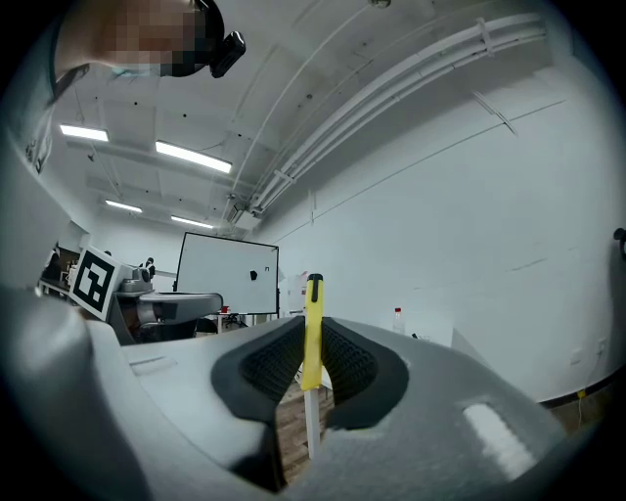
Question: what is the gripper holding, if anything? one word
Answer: knife

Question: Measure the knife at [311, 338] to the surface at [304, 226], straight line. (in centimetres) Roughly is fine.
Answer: About 221 centimeters, straight-line.

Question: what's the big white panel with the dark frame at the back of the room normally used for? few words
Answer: writing and drawing with markers

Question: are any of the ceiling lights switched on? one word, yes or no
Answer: yes

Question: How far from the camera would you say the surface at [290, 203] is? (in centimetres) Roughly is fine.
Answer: Roughly 281 centimeters.

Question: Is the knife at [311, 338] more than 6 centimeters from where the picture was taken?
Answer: yes

